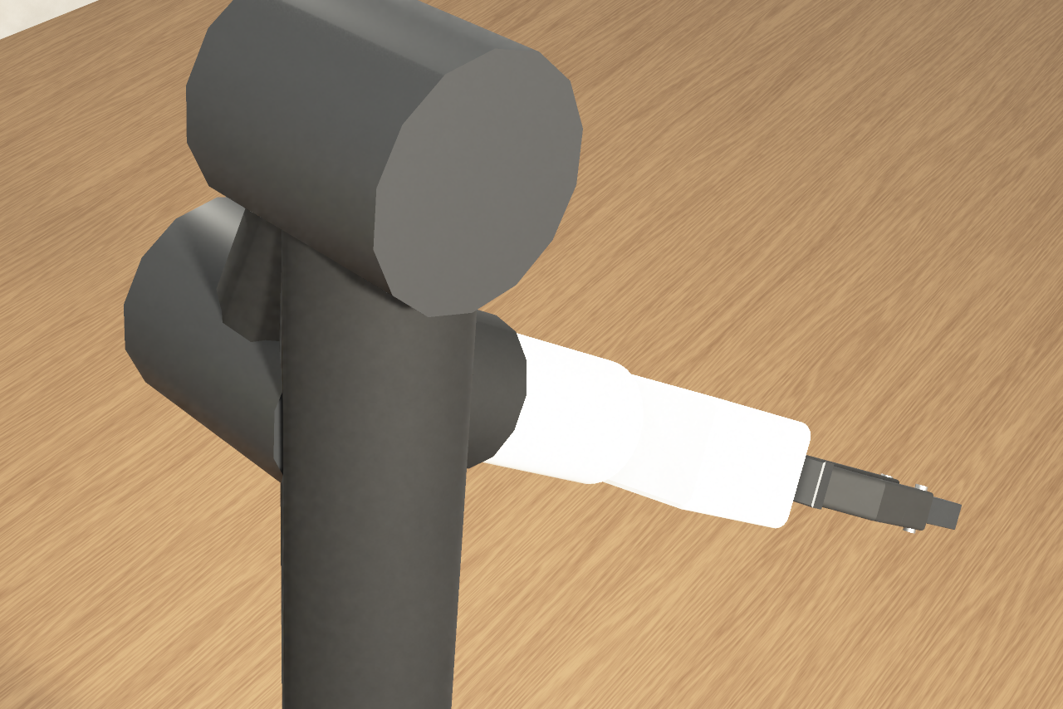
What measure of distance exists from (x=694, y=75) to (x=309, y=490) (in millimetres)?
2658

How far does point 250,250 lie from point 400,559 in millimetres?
87

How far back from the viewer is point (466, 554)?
2.050 metres

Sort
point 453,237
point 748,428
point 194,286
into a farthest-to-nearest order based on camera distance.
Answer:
point 748,428, point 194,286, point 453,237

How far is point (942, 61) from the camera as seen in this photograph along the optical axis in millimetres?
2973

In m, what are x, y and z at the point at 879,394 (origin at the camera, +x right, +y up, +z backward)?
(0.481, -0.056, -2.245)

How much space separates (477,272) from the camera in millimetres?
371

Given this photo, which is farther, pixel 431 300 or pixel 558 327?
pixel 558 327

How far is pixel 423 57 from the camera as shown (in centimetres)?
34.3

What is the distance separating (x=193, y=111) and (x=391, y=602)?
0.135 m

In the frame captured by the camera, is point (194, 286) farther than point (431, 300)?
Yes

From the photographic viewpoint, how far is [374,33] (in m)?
0.353

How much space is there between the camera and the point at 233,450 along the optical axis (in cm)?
223.5

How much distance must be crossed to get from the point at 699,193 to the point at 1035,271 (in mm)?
550

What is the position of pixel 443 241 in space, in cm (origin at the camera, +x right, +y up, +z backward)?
(-1.9, 2.5, -35.8)

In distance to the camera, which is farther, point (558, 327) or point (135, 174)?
point (135, 174)

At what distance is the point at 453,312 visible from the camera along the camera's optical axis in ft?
1.215

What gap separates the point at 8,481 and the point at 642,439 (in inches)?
72.76

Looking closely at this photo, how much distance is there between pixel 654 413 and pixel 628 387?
12 mm

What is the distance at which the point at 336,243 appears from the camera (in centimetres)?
35.7

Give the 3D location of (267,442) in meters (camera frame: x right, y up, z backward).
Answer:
(-0.067, -0.023, -0.414)

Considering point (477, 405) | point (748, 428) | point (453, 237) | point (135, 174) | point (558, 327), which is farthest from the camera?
point (135, 174)

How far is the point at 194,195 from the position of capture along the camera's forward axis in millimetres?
2762
